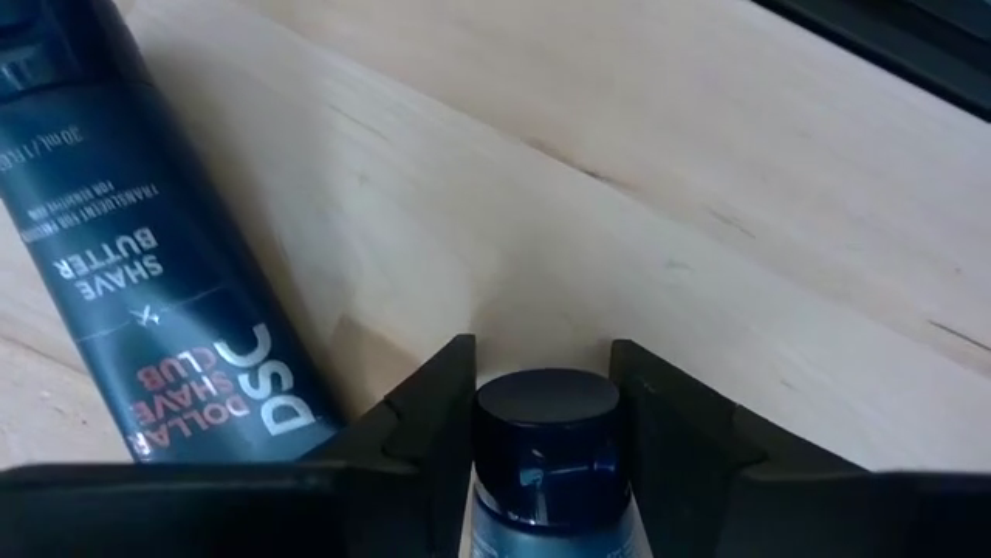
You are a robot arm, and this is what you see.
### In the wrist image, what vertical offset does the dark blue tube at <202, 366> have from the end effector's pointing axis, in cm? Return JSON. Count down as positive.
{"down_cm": -0.8}

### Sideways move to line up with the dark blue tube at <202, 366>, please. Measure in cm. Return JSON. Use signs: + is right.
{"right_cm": -6.7}

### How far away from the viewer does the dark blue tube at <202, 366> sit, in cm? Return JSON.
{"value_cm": 9.6}

